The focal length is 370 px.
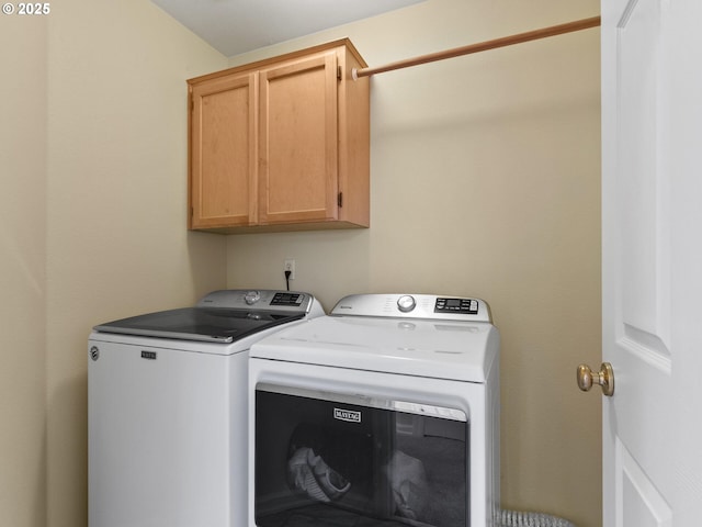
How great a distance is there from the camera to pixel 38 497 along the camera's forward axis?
138 cm

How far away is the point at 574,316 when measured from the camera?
1559 millimetres

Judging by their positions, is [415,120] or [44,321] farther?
[415,120]

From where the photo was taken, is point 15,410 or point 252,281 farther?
point 252,281

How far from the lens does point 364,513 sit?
3.52 feet

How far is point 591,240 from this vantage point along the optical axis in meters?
1.54

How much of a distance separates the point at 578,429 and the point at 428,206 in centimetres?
115

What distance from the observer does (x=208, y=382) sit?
1213mm

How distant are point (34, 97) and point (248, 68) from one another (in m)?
0.89

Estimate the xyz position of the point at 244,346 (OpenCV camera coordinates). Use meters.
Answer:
(-0.37, 0.28, 1.27)

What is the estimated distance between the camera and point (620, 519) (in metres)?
0.75

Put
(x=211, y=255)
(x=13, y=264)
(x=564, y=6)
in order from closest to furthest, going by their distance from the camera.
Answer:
(x=13, y=264) → (x=564, y=6) → (x=211, y=255)

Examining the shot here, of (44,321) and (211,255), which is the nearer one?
(44,321)

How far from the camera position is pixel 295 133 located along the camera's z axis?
175cm

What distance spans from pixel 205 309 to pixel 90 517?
93 cm

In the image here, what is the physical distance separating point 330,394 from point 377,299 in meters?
0.68

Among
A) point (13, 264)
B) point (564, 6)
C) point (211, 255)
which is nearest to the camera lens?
point (13, 264)

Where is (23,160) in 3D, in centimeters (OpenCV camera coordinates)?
(-118, -37, 133)

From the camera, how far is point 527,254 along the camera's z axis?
5.37 feet

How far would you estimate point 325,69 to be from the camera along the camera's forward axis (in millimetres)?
1681

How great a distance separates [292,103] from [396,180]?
0.62m

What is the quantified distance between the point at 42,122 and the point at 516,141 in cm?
192

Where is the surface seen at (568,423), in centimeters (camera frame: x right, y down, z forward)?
(91, 67, 155)
